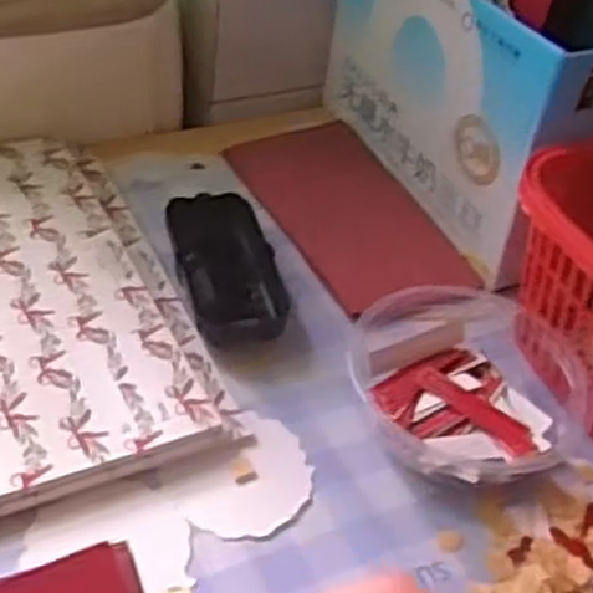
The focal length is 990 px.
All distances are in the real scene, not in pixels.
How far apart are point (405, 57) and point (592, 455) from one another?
0.259 metres

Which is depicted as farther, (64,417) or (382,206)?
(382,206)

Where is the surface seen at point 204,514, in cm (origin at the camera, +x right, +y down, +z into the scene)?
(-4.2, 9.7, 45.6)

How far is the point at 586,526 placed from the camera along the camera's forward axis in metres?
0.471

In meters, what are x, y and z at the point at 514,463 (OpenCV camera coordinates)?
(0.101, 0.077, 0.475)

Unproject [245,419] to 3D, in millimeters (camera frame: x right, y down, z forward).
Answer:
(-25, 60, 495)

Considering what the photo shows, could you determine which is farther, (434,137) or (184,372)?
(434,137)

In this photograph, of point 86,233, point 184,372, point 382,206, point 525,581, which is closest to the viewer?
point 525,581

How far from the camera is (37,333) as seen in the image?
50.5cm

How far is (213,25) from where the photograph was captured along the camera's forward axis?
65.8 centimetres

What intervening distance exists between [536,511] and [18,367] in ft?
0.842

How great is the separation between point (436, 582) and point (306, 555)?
5.8cm

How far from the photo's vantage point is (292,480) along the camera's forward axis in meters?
0.473

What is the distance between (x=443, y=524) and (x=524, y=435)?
0.057m

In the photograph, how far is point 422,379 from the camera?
1.645 feet

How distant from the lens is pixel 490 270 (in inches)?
23.04

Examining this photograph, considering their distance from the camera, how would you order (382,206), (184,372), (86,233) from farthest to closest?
(382,206) > (86,233) > (184,372)

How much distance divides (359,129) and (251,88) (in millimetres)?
81

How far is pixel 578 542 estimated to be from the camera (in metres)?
0.465

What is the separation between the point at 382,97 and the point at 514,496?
0.283 meters

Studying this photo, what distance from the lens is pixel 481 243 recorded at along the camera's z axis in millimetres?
587

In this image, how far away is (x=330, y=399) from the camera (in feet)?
1.680

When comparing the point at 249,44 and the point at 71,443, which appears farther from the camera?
the point at 249,44
